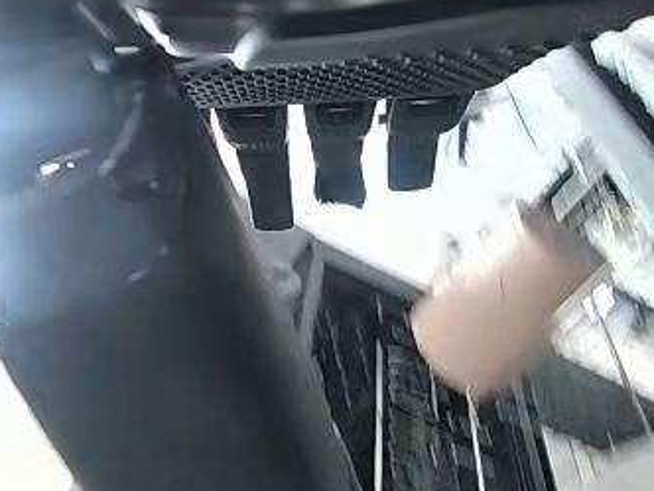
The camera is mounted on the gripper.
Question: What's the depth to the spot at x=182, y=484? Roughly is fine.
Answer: 8 centimetres

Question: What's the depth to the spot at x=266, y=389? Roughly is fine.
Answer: 8 centimetres

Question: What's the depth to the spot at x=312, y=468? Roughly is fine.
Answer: 8 centimetres

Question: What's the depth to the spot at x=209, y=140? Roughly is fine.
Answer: 7 centimetres

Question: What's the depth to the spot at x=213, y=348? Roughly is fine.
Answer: 7 centimetres

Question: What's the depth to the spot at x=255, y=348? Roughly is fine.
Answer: 7 centimetres

